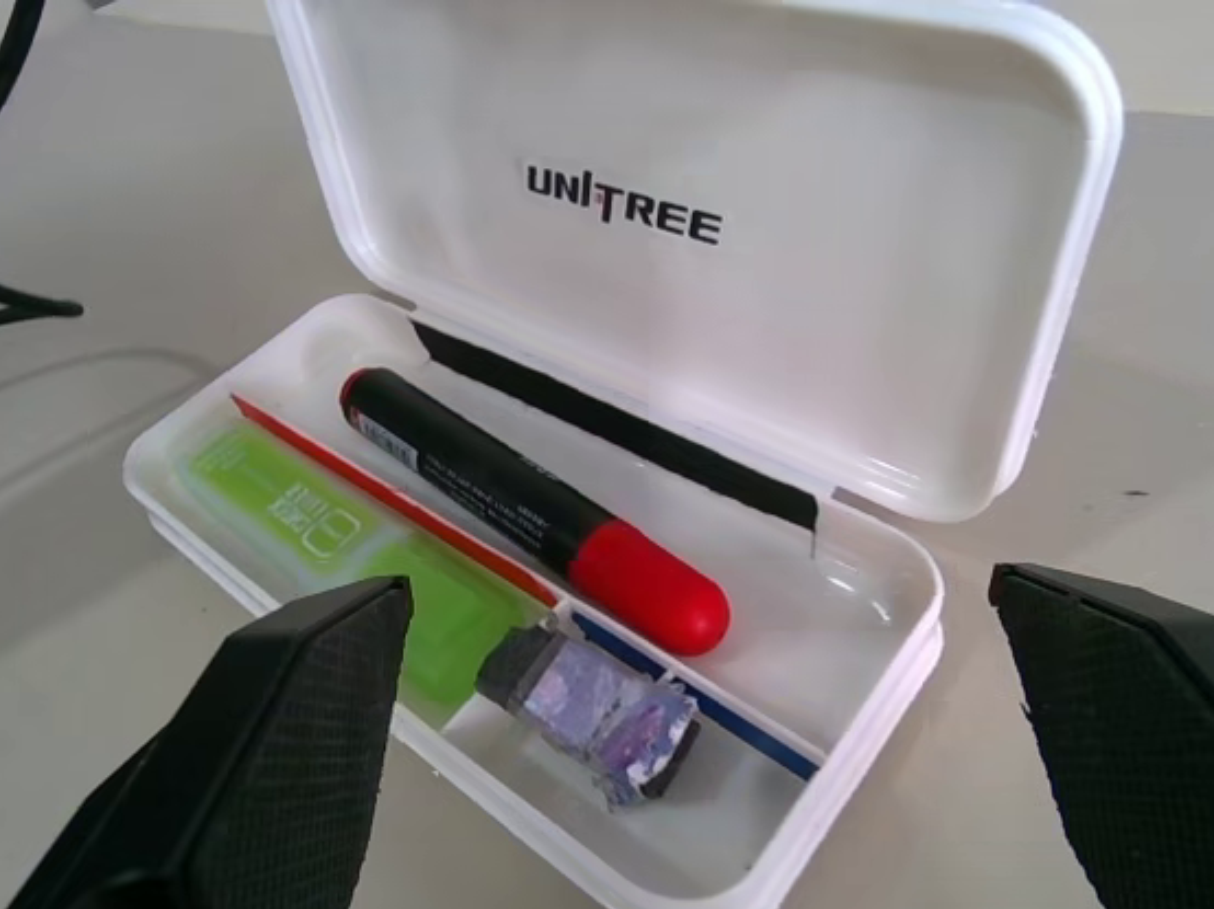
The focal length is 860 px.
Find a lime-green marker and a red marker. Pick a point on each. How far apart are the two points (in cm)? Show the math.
Lime-green marker: pixel (325, 531), depth ≈ 20.8 cm
Red marker: pixel (616, 568), depth ≈ 18.3 cm
Gap across the image ≈ 7.1 cm
Depth gap = 20.8 − 18.3 = 2.5 cm
Total distance = √(gap across the image² + depth gap²) = √(7.1² + 2.5²) = 7.5 cm
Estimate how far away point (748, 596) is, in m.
0.189
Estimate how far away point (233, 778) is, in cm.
6.1
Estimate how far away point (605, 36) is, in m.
0.160
